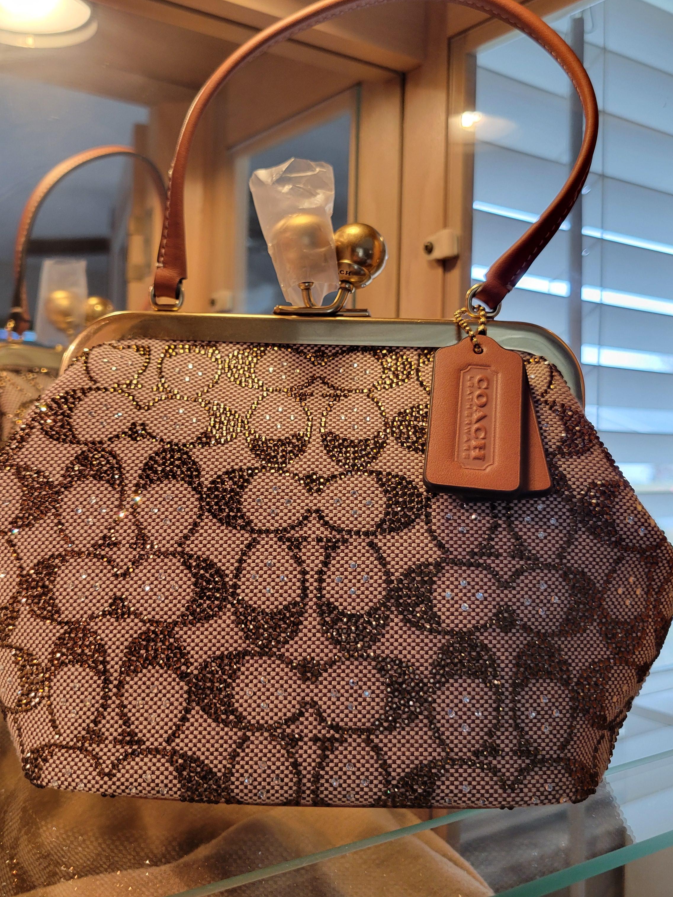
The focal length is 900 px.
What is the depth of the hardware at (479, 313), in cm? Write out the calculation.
Endpoints: (478, 282), (482, 353)
Real size: about 2.5 cm
Size in the image = sqrt((482 - 478)^2 + (353 - 282)^2) = 71 px
Depth = focal length * real size / size in the image = 900 * 2.5 / 71 = 31.7 cm
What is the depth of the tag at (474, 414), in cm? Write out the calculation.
Endpoints: (482, 335), (471, 489)
Real size: about 5.1 cm
Size in the image = sqrt((482 - 471)^2 + (489 - 335)^2) = 154 px
Depth = focal length * real size / size in the image = 900 * 5.1 / 154 = 29.8 cm
